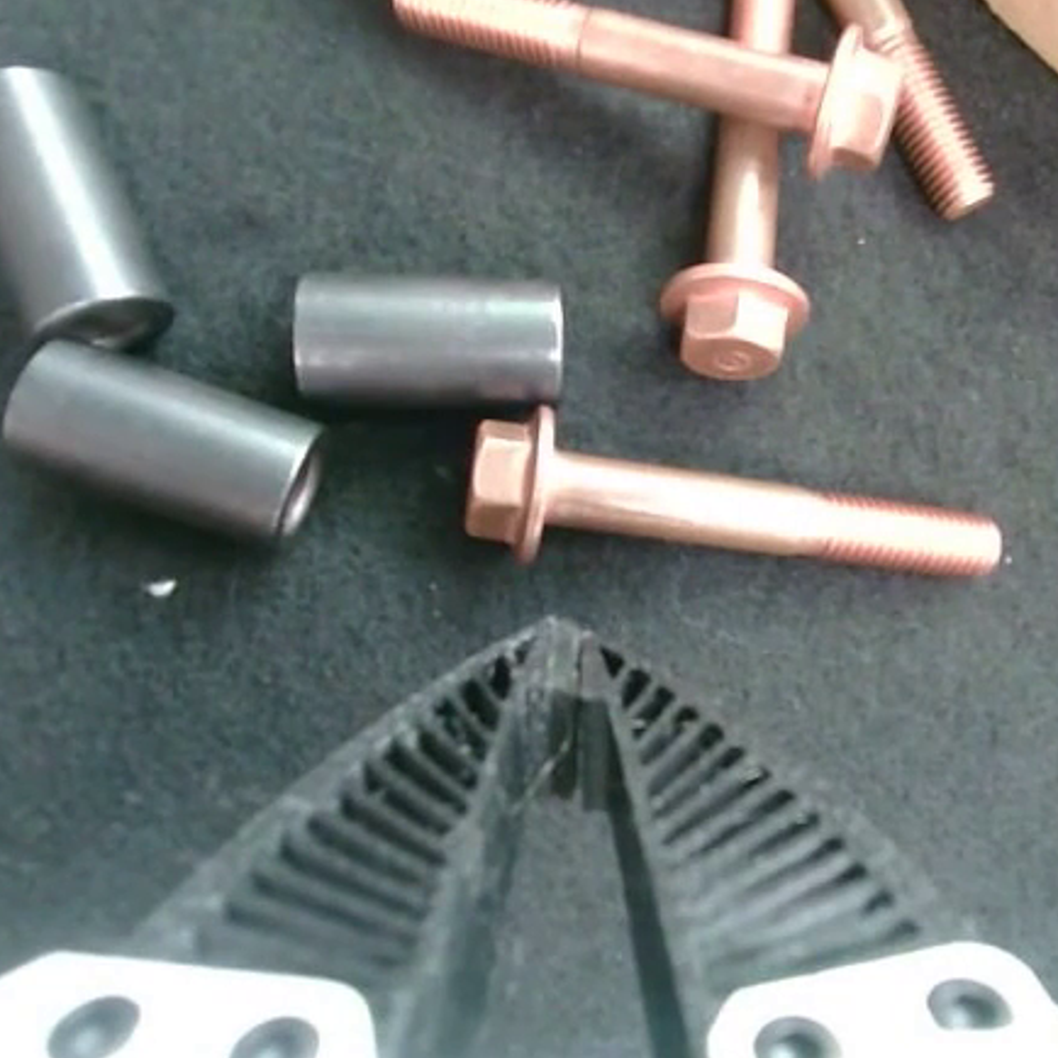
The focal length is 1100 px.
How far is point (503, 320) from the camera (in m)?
0.148
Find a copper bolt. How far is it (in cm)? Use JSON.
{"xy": [842, 101], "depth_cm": 15.3}
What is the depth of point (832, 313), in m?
0.173
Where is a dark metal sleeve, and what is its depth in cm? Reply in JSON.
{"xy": [164, 442], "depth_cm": 14.0}
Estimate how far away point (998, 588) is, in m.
0.166
